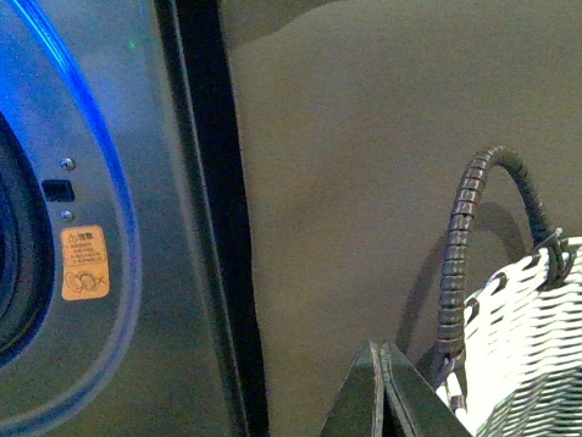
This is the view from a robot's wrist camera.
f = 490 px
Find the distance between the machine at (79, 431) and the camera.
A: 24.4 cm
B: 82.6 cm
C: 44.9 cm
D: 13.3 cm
C
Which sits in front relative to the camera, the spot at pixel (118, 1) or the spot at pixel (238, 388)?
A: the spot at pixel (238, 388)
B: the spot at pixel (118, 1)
B
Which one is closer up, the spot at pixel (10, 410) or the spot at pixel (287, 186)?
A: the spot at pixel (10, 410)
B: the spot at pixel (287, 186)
B
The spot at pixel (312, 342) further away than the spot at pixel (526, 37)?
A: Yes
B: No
A
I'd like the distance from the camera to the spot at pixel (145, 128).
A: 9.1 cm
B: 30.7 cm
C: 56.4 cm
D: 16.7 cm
B
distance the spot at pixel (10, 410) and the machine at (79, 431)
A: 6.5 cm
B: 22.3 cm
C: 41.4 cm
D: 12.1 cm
A
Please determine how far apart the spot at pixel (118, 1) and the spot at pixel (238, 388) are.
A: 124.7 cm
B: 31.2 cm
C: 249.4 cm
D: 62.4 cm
B
